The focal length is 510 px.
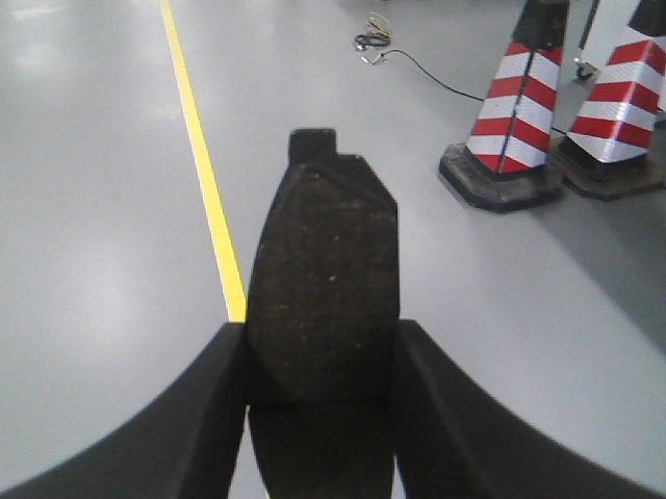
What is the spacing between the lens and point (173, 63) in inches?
100.85

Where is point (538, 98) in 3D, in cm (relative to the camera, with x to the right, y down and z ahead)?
(66.8, -39.5, 158.8)

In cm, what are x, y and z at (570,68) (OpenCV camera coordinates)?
(124.7, -79.3, 258.4)

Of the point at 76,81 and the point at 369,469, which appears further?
the point at 76,81

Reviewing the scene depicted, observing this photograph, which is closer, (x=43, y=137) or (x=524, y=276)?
(x=524, y=276)

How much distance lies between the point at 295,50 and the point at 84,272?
171.5cm

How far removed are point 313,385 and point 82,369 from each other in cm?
128.2

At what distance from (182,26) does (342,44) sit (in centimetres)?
93.7

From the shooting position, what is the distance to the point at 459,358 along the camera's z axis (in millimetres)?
1274

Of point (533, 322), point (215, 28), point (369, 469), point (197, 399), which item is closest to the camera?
point (197, 399)

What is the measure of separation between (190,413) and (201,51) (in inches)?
111.42

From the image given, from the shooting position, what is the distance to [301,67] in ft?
8.386

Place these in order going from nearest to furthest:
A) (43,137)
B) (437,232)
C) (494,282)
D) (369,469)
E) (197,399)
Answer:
(197,399) → (369,469) → (494,282) → (437,232) → (43,137)

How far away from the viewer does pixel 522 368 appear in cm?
125.8

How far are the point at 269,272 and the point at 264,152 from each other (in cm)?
188.0

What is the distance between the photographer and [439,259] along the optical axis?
1.540 meters

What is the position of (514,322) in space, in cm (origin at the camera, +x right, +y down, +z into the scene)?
(51.2, 25.6, 136.6)

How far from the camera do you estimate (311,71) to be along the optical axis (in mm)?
2525

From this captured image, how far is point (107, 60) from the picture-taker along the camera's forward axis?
8.487ft

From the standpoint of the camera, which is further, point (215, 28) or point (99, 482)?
point (215, 28)

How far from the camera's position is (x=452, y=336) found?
1327 millimetres

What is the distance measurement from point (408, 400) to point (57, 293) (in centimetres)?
151.5

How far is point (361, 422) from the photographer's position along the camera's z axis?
142mm
